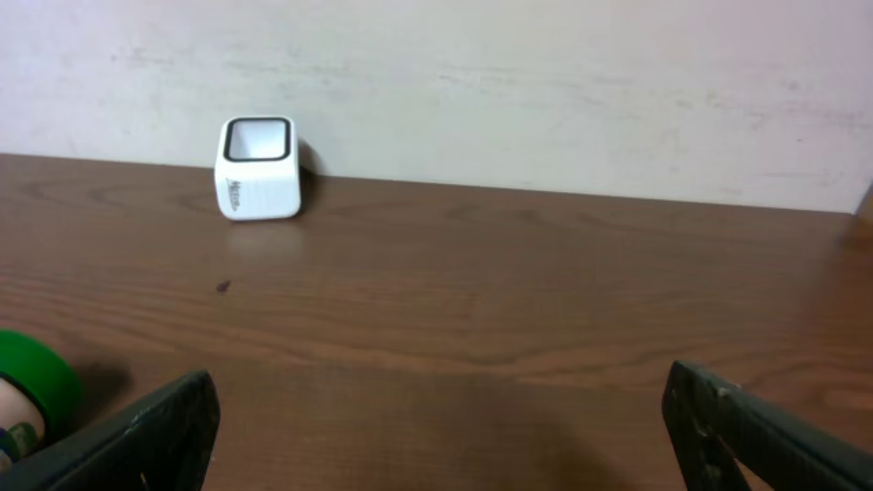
Q1. Let's figure out how wide the scanner located at (259, 168) is.
A1. 90 millimeters

Q2. What's the depth of the scanner located at (259, 168) in this frame?
A2. 477 millimeters

